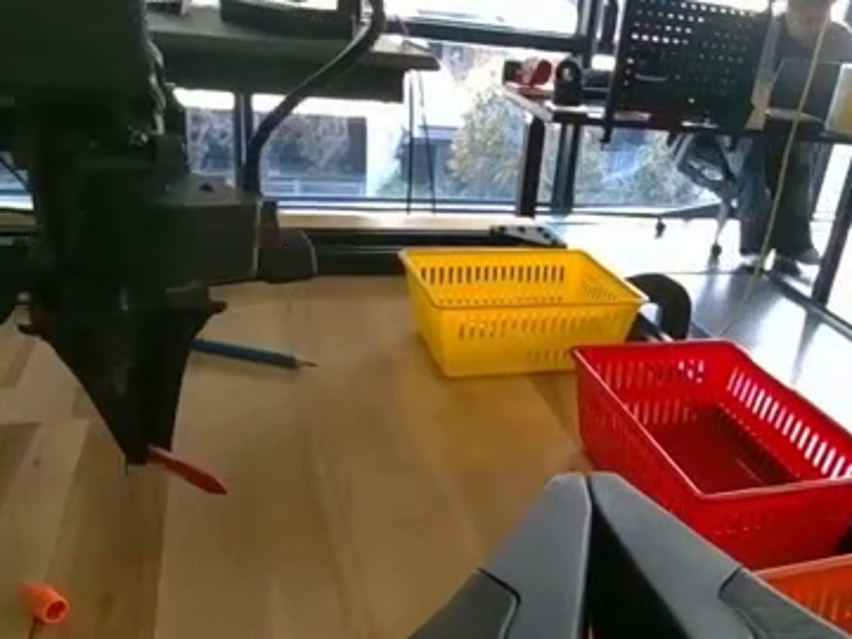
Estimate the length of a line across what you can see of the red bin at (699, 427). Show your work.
True size ≈ 16.8 cm
Edges: (587, 345), (838, 538)
Size in the image = √((838 - 587)² + (538 - 345)²) = 317 px
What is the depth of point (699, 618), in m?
0.07
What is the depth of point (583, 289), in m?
0.61
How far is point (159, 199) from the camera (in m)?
0.30
